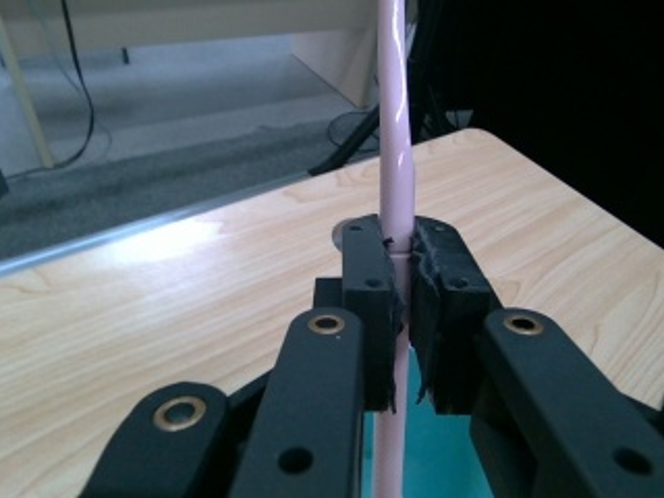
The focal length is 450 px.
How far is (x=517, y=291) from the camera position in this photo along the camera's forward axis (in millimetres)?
357

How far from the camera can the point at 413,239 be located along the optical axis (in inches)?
3.96

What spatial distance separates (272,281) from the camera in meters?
0.328

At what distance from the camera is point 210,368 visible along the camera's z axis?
0.273 meters

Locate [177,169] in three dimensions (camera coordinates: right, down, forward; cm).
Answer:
(-48.1, -25.0, 142.9)

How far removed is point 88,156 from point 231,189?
1.475 feet

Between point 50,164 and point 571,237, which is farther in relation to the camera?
point 50,164

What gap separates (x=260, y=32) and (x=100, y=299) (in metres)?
1.401

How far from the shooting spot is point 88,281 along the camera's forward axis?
0.305m

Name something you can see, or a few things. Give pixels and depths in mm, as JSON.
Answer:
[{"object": "pink handle", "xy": [393, 135], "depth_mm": 99}]

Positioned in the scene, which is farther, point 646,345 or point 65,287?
point 646,345

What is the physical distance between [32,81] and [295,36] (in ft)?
3.615

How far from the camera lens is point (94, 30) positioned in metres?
1.189

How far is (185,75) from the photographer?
6.103 ft

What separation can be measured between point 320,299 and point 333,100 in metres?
1.942

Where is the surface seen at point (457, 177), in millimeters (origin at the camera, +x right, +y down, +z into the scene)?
(131, -74, 462)

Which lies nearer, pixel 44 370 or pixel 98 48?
pixel 44 370

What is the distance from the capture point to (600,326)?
0.342 meters
